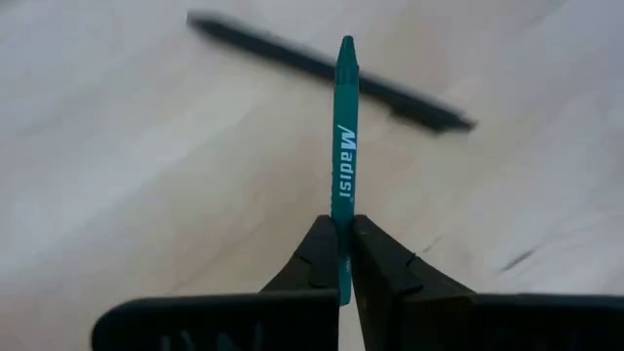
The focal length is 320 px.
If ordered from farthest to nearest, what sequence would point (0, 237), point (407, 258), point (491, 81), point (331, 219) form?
point (491, 81)
point (0, 237)
point (331, 219)
point (407, 258)

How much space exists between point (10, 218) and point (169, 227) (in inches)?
2.59

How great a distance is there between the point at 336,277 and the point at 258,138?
9.8cm

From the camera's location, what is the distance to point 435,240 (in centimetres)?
16.1

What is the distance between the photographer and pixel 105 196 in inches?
5.51

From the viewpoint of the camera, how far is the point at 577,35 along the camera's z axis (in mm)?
172

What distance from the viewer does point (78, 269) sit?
5.45 inches

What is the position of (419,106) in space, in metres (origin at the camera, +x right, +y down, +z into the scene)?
(0.052, -0.035, 0.155)

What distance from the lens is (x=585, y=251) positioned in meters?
0.17

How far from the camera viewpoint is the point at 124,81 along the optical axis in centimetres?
14.1

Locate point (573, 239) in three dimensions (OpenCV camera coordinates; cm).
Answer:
(14.3, 3.4, 17.2)

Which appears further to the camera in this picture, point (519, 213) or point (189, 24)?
point (519, 213)

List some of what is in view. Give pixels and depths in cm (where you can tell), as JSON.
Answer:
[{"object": "green crayon", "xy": [343, 126], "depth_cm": 10.0}, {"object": "black pen", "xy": [331, 70]}]

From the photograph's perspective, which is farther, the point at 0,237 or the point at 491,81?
the point at 491,81

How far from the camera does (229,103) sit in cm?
14.7

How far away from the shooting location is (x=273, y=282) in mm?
63

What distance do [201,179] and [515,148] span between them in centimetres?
16.2
